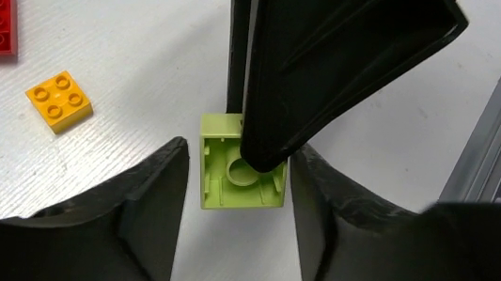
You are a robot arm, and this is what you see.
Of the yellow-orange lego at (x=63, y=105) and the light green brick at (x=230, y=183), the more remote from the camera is the yellow-orange lego.
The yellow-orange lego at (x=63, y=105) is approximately 0.03 m in width.
